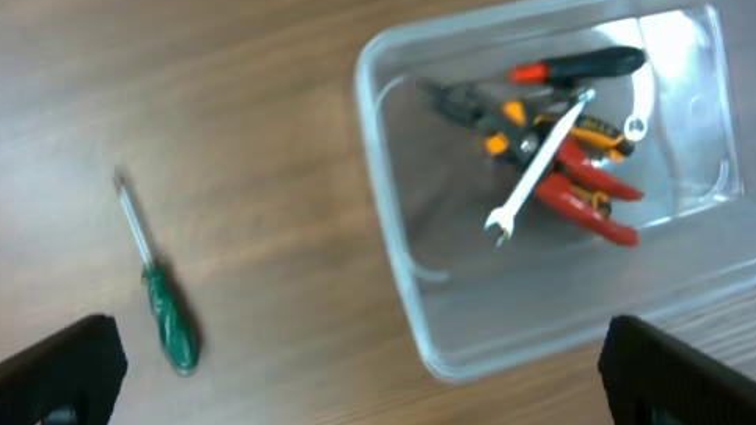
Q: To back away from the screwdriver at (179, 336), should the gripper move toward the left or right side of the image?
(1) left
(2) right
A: 2
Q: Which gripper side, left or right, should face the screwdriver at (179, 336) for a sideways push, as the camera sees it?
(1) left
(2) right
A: 1
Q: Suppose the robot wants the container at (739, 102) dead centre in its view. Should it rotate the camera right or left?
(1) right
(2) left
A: 1
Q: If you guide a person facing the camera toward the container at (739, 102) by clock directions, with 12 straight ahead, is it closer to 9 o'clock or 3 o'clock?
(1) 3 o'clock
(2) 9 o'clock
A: 2
